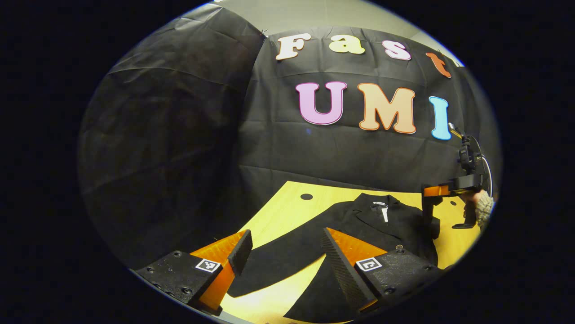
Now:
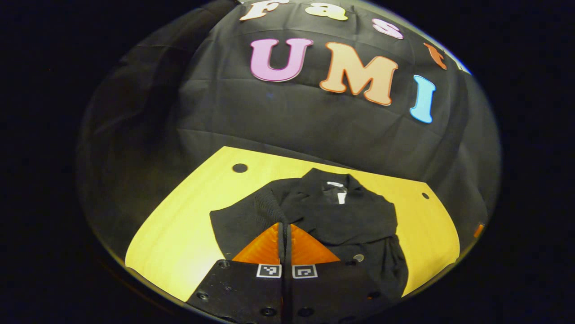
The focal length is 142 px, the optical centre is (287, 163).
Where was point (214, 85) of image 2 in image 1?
[269, 127]
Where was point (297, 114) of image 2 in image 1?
[344, 151]
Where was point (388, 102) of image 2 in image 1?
[413, 130]
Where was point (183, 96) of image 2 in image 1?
[243, 136]
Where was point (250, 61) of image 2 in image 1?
[299, 106]
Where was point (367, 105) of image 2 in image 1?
[397, 136]
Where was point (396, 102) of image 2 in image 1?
[420, 128]
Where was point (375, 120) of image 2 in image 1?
[405, 148]
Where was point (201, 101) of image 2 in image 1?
[259, 141]
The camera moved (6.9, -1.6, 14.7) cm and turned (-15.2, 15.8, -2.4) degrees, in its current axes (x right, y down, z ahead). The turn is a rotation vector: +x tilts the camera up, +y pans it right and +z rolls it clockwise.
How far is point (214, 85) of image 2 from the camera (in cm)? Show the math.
In image 1: (269, 127)
Lens distortion: too large to triangulate
Depth ≈ 56.9 cm
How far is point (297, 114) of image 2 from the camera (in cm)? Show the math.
In image 1: (344, 151)
Lens distortion: too large to triangulate
Depth ≈ 60.0 cm
